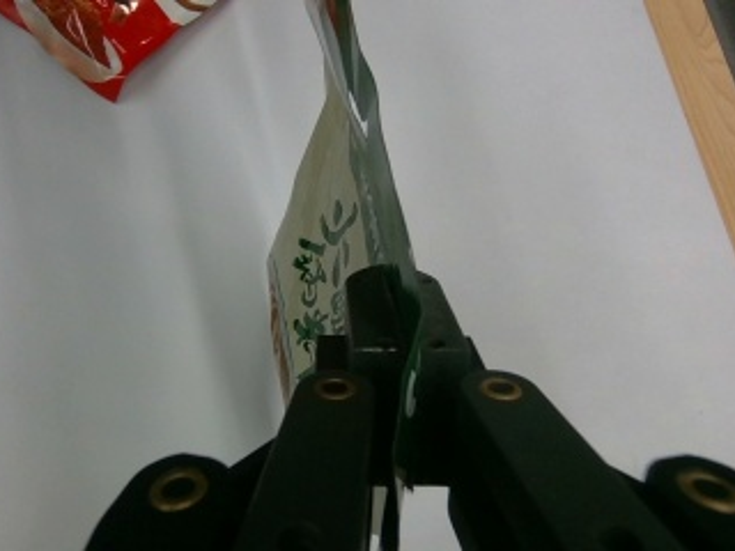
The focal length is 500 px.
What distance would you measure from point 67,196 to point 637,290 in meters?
0.356

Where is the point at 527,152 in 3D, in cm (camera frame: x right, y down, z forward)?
(10.8, -8.3, 34.3)

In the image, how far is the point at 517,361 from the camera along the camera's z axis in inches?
12.17

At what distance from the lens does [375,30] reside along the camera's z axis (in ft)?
1.099

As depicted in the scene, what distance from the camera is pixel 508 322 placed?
1.028ft

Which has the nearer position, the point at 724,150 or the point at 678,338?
the point at 678,338

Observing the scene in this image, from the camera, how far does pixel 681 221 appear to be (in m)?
0.361

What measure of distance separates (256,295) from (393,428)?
8.26 inches

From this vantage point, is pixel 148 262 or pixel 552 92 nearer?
pixel 148 262

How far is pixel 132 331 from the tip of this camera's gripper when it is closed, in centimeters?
19.6

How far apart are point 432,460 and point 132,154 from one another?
26.4cm

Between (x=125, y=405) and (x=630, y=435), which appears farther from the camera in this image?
(x=630, y=435)

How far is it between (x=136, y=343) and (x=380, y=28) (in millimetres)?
253

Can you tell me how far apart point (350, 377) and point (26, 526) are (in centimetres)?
24.8

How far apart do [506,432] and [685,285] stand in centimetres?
35.1

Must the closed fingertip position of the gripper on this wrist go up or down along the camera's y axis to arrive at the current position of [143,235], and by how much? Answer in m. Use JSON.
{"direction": "up", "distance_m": 0.029}

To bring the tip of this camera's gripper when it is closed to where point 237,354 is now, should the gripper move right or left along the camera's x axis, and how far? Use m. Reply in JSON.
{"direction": "left", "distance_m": 0.075}

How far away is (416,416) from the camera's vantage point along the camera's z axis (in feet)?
0.262

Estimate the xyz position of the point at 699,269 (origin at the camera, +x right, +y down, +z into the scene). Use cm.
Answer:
(23.0, -0.4, 35.6)

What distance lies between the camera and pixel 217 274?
0.905 feet

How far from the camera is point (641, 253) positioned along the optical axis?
34.8 cm

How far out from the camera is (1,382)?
24.0 centimetres

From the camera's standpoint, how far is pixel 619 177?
0.357m

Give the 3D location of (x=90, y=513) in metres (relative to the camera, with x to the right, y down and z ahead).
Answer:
(-0.137, 0.117, 0.238)

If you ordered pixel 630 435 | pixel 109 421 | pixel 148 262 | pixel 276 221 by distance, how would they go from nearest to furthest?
pixel 109 421
pixel 148 262
pixel 276 221
pixel 630 435

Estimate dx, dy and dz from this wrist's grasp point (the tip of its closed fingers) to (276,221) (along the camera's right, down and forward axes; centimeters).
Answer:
(-5.7, -3.8, 17.8)

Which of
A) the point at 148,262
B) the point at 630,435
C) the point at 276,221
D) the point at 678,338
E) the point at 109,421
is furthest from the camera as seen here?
the point at 678,338
